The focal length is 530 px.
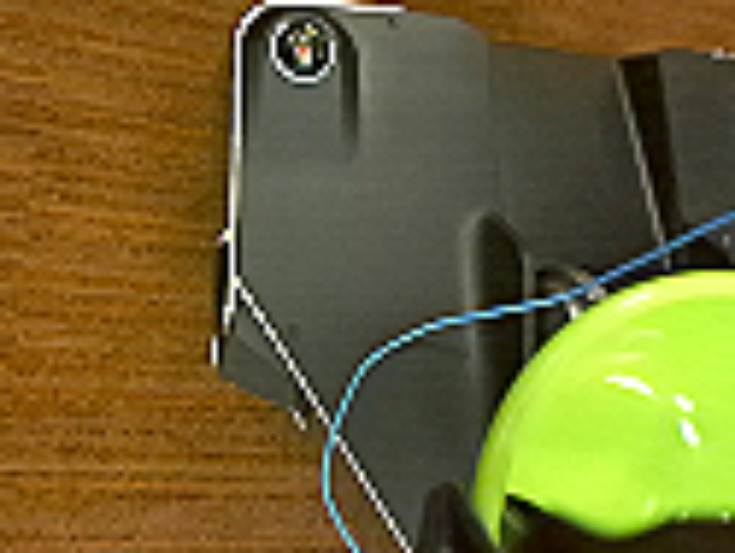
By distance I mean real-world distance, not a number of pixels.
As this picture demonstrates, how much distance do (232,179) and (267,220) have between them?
45mm

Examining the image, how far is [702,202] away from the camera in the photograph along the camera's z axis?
1.716ft

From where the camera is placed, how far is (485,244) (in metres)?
0.444

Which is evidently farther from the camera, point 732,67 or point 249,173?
point 732,67

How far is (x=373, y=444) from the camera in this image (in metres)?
0.396

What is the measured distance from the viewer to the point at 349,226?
431 millimetres

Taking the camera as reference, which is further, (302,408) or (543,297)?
(302,408)

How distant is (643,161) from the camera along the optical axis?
551 mm

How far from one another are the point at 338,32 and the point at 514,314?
28.5 cm

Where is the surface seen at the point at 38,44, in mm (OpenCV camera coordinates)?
(-383, -271, 627)

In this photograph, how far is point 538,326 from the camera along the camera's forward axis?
0.394 m

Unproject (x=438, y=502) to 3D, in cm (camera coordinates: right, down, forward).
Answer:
(1.5, 4.8, 11.2)

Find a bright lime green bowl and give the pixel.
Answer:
(685,402)

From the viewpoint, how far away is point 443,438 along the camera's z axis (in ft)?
1.330

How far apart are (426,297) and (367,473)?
0.141 meters

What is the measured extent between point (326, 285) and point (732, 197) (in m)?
0.426

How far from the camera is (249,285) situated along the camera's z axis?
406 millimetres
